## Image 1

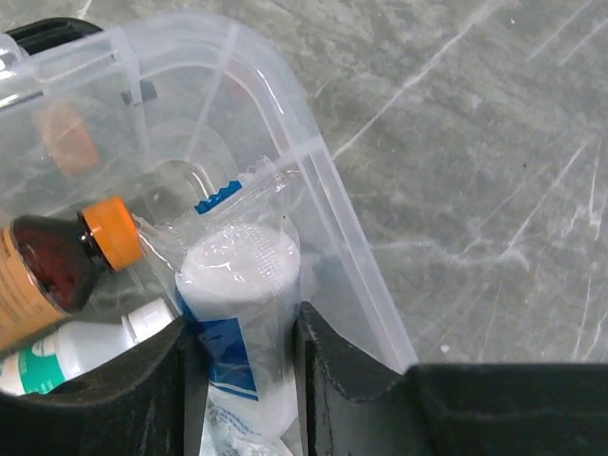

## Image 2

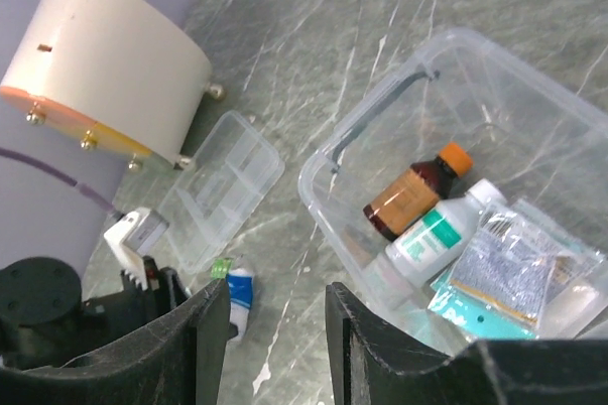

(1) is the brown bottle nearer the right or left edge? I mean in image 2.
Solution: right
